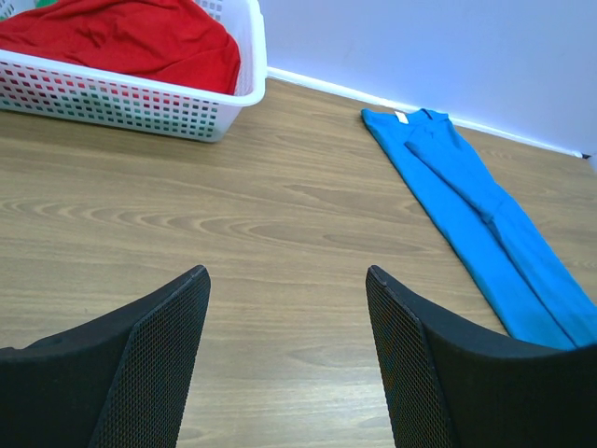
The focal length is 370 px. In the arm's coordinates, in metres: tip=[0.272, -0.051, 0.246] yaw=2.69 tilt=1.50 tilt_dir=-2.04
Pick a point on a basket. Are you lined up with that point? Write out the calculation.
Basket: pixel (40, 86)
Going straight down, the gripper lands at: (213, 392)
Error right in the picture ≈ -0.224 m
Error up in the picture ≈ 0.264 m
Picture right, in the arm's axes = (cos(yaw), sin(yaw)) = (cos(2.69), sin(2.69)) = (-0.900, 0.436)
Picture up, in the arm's axes = (-sin(yaw), cos(yaw)) = (-0.436, -0.900)
Move = error right × picture right + error up × picture up = -0.224 × (-0.900, 0.436) + 0.264 × (-0.436, -0.900) = (0.086, -0.335) m
Target = tip + move = (0.272, -0.051) + (0.086, -0.335) = (0.358, -0.386) m
Length of the move = √(0.086² + (-0.335)²) = 0.346 m
Lined up (within 0.02 m)? 0.346 ≥ 0.02, so no
